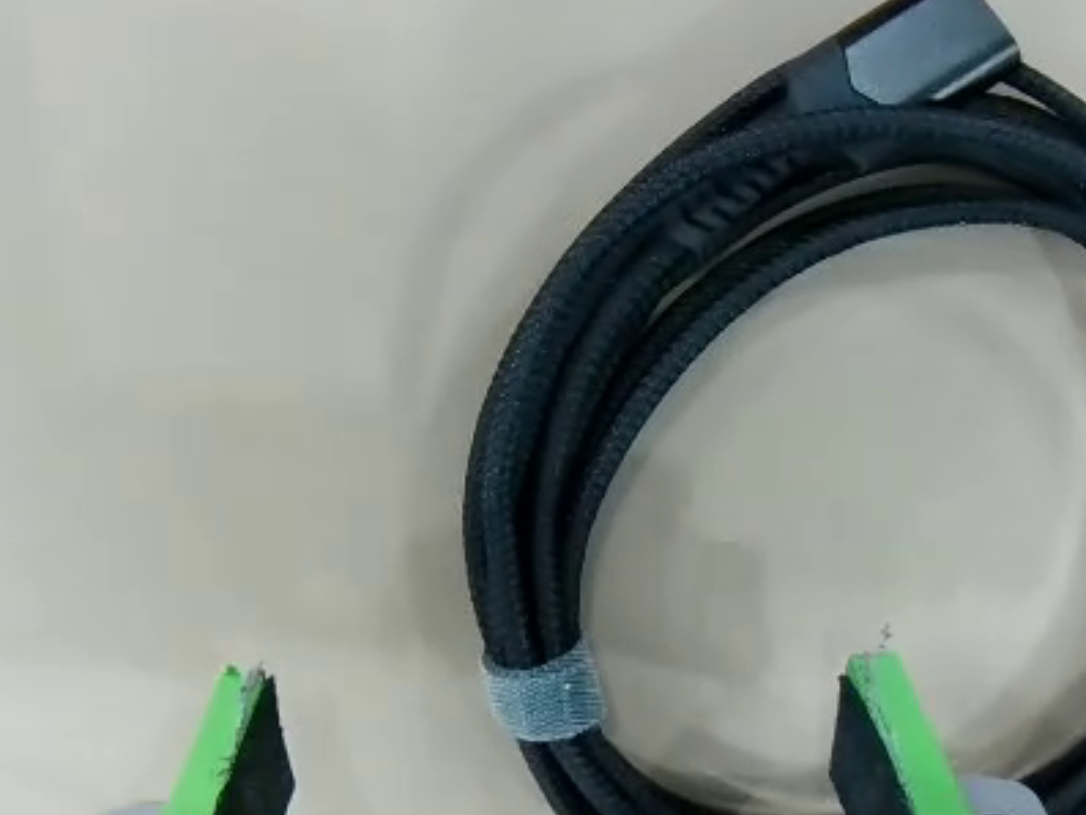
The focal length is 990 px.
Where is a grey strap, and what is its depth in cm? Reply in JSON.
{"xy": [551, 693], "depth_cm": 14.6}
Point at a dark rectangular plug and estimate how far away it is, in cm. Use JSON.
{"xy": [909, 39], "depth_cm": 12.6}
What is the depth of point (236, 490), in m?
0.154
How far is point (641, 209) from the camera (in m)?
0.134
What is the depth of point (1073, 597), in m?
0.159
